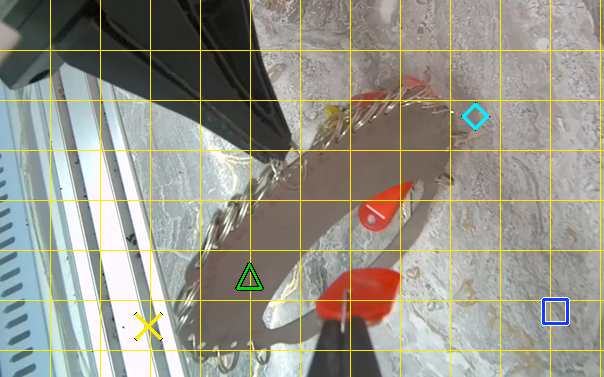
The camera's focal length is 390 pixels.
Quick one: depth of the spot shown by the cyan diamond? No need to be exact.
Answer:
Seen from the camera, the spot shown by the cyan diamond lies at a depth of 254 mm.
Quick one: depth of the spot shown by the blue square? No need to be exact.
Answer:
Seen from the camera, the spot shown by the blue square lies at a depth of 238 mm.
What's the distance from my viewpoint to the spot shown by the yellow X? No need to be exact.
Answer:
The scene depth at the spot shown by the yellow X is 304 mm.
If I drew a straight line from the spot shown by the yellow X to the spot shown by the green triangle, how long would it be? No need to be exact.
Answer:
Measured point to point, the spot shown by the yellow X and the spot shown by the green triangle are 147 mm apart.
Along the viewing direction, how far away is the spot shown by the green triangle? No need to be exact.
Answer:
The depth of the spot shown by the green triangle is 192 mm.
